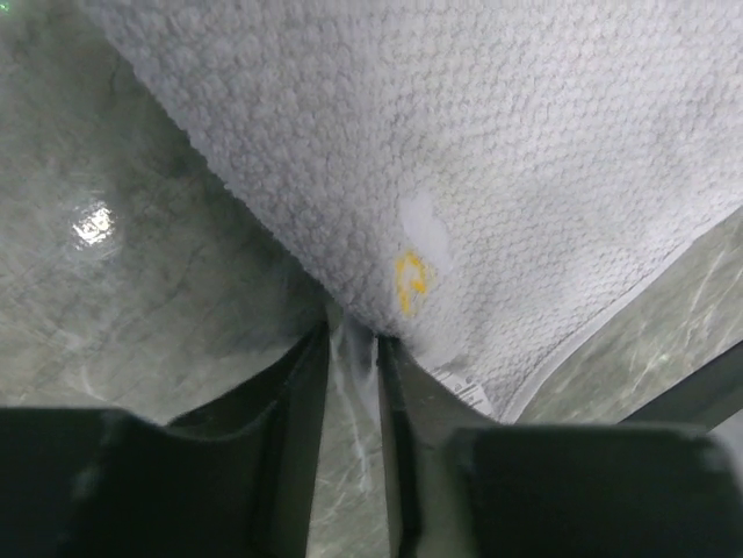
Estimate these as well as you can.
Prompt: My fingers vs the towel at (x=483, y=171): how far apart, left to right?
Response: 1.6 inches right.

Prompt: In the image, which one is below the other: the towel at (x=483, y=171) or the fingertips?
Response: The fingertips.

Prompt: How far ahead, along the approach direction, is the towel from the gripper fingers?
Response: 1.3 inches.

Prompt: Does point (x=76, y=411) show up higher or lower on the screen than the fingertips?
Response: Lower.

